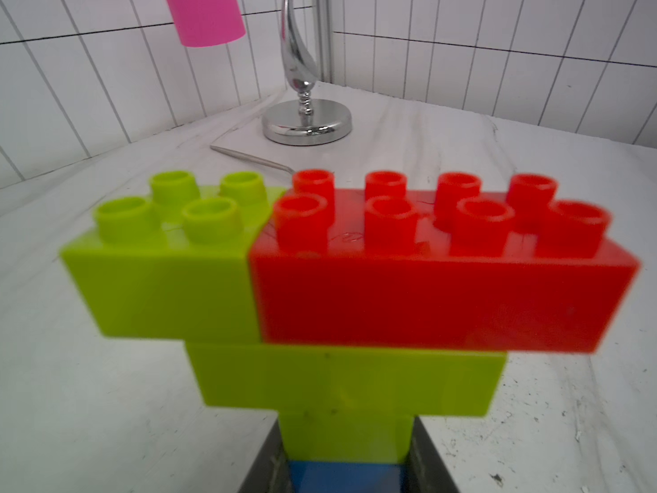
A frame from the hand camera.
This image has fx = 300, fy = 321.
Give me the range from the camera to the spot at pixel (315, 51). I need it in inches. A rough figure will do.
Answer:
28 inches.
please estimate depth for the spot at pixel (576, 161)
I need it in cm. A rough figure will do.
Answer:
39 centimeters.
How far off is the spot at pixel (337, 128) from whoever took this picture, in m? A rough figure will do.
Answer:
0.46 meters.
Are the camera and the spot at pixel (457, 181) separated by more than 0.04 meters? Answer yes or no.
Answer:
Yes.
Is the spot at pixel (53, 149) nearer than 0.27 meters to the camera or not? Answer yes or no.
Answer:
No.
